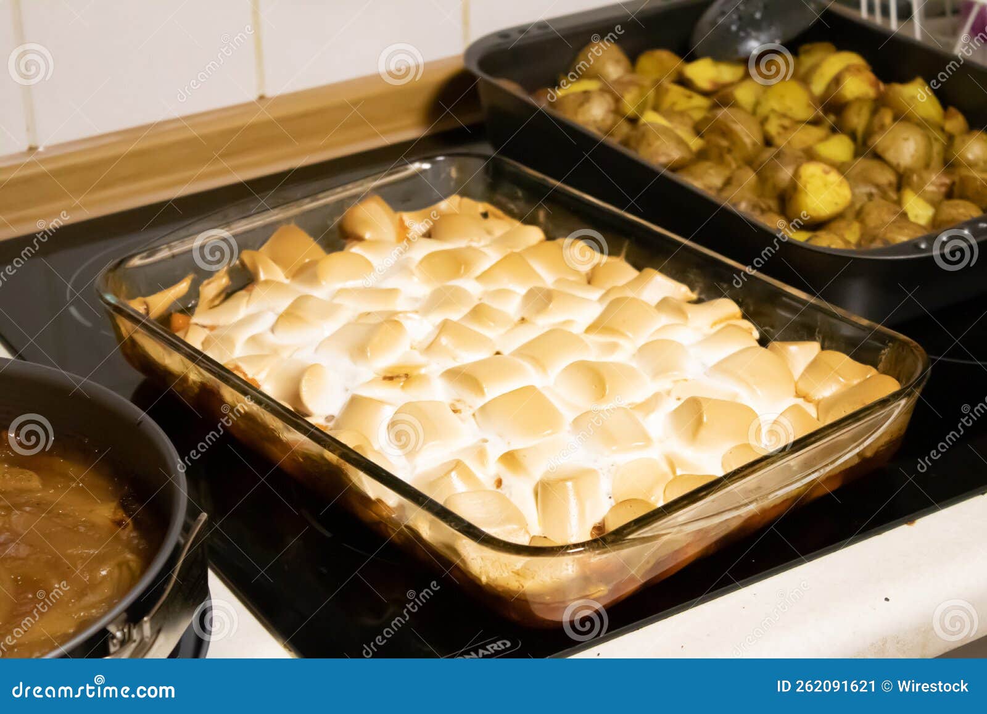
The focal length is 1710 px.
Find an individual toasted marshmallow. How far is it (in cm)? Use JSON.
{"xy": [601, 384], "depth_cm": 79.9}
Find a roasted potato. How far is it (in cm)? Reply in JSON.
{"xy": [660, 145], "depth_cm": 97.3}
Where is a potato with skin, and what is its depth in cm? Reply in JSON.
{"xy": [817, 194], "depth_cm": 93.4}
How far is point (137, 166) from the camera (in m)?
1.017
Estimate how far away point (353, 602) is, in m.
0.733
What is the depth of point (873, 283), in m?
0.848
